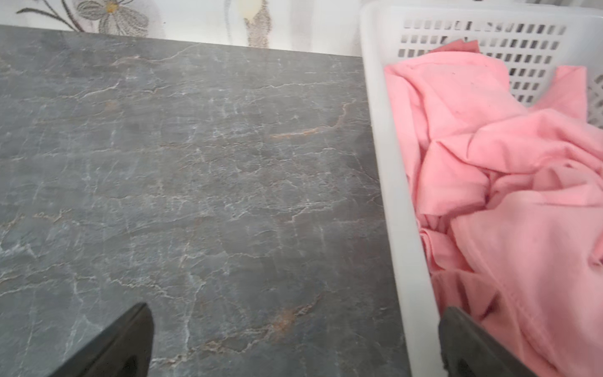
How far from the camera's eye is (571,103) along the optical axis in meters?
0.292

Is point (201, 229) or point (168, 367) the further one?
point (201, 229)

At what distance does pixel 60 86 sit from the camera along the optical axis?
0.317 metres

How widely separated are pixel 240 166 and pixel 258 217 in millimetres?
57

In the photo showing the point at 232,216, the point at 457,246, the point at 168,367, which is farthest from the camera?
the point at 232,216

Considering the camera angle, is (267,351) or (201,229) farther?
(201,229)

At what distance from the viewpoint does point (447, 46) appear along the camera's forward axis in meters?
0.300

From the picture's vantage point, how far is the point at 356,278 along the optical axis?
219mm

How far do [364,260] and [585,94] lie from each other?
29.0cm

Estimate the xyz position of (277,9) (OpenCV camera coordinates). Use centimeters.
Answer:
(-3.4, -24.3, 38.9)

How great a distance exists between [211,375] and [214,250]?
0.245 feet

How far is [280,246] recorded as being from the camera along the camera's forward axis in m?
0.228

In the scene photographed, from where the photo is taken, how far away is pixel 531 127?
0.224 m

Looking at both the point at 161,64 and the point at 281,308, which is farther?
the point at 161,64

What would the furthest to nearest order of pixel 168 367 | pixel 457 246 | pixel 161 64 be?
pixel 161 64 > pixel 457 246 > pixel 168 367

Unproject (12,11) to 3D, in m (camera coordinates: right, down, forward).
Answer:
(-0.440, -0.251, 0.394)

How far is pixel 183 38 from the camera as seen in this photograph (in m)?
0.421

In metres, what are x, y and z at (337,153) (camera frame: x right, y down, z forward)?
(0.037, -0.034, 0.289)

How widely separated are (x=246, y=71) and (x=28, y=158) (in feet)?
0.801

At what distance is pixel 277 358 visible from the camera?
0.186 meters

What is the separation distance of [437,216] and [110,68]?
0.406m

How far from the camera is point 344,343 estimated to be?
194 mm

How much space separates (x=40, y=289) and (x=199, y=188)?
0.123 m
